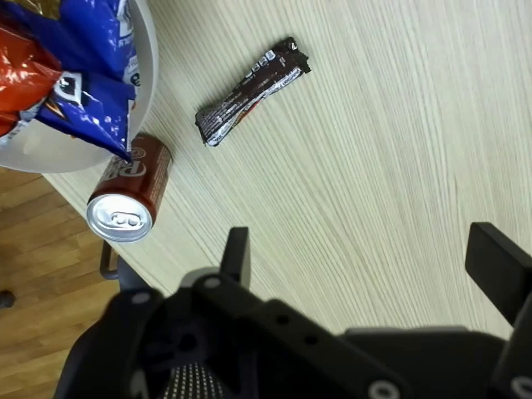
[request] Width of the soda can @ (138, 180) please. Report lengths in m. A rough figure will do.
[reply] The soda can @ (138, 180): about 0.06 metres.
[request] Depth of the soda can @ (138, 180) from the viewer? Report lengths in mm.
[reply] 354 millimetres or so.
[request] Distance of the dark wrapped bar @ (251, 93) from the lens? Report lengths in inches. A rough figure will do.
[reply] The depth is 15 inches.
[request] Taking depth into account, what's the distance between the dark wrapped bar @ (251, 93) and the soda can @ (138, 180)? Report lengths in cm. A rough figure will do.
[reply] 13 centimetres
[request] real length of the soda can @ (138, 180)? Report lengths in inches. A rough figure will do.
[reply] About 4 inches, I think.
